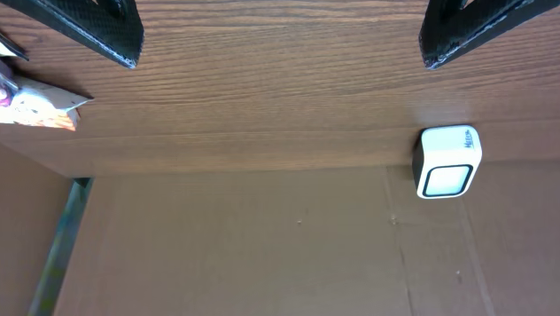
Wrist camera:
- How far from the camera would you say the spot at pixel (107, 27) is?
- around 77 millimeters
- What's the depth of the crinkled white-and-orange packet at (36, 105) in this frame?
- around 362 millimeters
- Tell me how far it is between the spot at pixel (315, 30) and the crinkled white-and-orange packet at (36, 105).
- around 356 millimeters
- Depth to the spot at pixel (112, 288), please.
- around 559 millimeters
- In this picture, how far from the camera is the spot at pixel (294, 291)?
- around 537 millimeters
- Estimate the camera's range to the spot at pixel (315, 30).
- around 305 millimeters
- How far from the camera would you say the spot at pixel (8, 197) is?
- around 546 millimeters
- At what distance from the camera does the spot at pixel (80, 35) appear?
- around 70 millimeters
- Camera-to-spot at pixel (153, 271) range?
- around 569 millimeters
